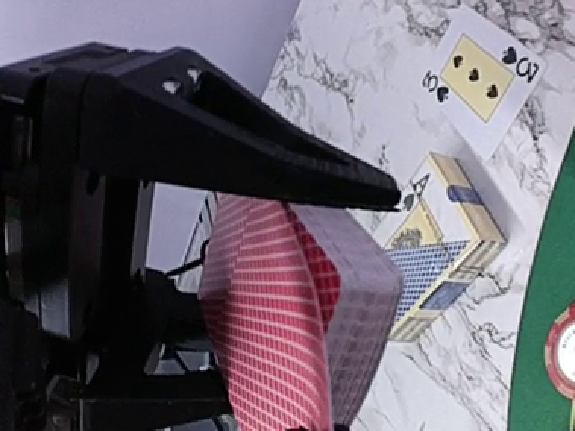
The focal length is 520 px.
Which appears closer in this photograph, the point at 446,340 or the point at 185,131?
the point at 185,131

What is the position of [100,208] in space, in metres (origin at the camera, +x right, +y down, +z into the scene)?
(-0.048, -0.001, 0.128)

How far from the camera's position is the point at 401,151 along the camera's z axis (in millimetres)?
334

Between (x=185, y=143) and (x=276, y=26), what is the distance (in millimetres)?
504

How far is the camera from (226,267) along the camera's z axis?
0.524ft

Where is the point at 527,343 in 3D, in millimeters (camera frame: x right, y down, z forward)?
(111, 61, 222)

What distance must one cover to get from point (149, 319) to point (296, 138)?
81 mm

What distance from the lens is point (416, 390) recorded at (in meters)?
0.29

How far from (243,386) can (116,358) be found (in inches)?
1.72

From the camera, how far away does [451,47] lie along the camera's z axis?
0.30 m

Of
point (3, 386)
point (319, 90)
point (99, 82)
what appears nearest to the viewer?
point (3, 386)

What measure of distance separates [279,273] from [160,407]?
5.8 cm

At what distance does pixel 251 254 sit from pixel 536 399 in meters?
0.16

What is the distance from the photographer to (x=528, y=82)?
0.24m

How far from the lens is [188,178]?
112 millimetres

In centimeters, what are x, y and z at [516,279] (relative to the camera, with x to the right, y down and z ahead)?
(11.1, 3.2, 23.6)

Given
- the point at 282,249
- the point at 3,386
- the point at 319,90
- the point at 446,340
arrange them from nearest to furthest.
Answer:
the point at 3,386 < the point at 282,249 < the point at 446,340 < the point at 319,90

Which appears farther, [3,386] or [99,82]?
[99,82]

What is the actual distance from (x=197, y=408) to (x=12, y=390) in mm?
79

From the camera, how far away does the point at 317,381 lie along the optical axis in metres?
0.09

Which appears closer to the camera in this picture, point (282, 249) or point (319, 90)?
point (282, 249)

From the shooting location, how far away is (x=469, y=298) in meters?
0.26

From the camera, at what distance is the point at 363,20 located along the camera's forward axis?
39.8 centimetres
